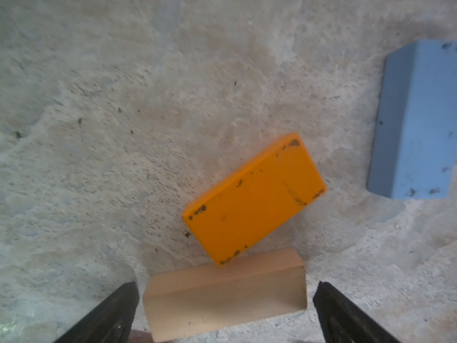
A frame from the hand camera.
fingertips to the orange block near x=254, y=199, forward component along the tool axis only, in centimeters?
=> 0.7 centimetres.
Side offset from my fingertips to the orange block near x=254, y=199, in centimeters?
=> 1.2 centimetres right.
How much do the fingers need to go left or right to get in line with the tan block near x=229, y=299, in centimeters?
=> 0.2 centimetres right.
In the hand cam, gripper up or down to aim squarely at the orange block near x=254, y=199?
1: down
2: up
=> 2
